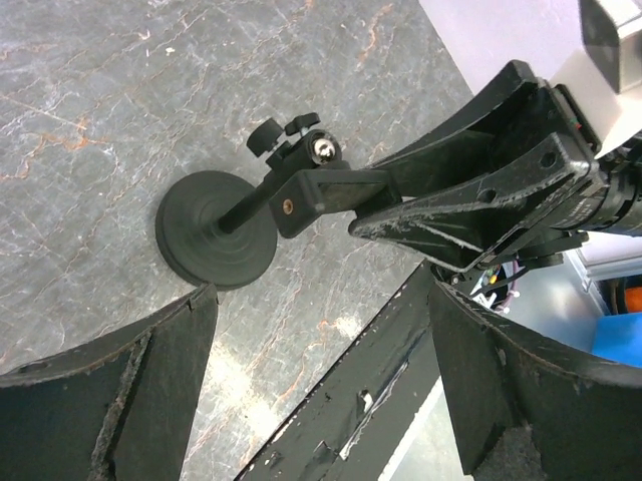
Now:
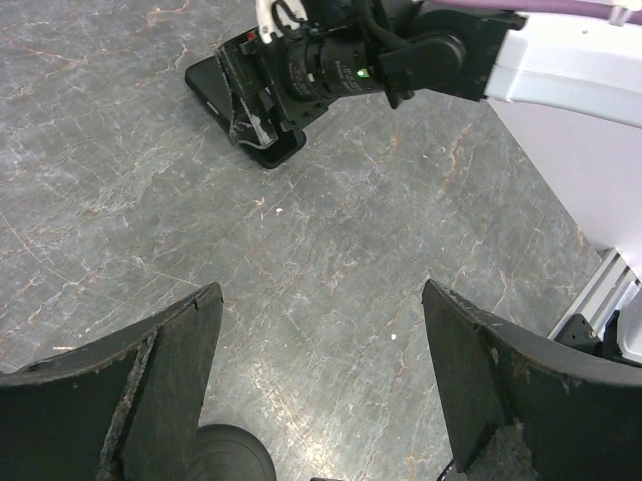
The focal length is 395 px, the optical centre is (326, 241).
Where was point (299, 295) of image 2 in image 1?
[196, 147]
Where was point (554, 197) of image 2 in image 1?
[469, 92]
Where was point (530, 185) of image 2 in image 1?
[448, 76]
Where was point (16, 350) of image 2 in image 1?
out of view
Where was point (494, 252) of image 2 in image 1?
[411, 133]
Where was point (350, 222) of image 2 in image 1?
[258, 78]
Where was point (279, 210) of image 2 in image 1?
[170, 50]
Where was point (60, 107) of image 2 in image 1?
out of view
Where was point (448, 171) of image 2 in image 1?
[367, 46]
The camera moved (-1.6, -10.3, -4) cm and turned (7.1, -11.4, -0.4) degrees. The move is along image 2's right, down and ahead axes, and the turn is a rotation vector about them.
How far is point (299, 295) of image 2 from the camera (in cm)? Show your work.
In image 1: (196, 147)
Lens distortion: small
With the camera's turn undone = (196, 147) rotated by (-7.1, 11.4, 0.4) degrees = (281, 200)
Shift in y = 200 - 295 = -95 px
Pixels from centre = 200 - 241 = -41 px
Depth = (focal length × move down - pixels from centre × move ahead) / shift = (395 × (-10.3) - (-41) × (-4)) / (-95) = (-4068.5 - 164) / (-95) = -4232.5 / (-95) = 44.6 cm
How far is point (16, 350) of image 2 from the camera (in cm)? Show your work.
In image 1: out of view, so can't triangulate
Estimated depth ≈ 32.0 cm
